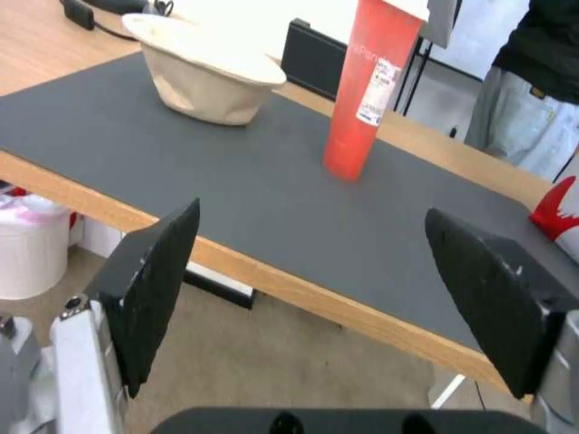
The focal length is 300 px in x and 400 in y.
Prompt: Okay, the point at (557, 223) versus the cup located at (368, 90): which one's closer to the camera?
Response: cup located at (368, 90)

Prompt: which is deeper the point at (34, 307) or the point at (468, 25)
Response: point at (468, 25)

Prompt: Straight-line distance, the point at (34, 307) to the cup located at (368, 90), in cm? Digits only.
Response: 109.8

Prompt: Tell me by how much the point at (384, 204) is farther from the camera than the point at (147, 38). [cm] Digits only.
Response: 8.0

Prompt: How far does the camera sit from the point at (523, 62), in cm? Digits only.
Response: 112.8

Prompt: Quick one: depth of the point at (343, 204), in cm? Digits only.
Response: 36.6

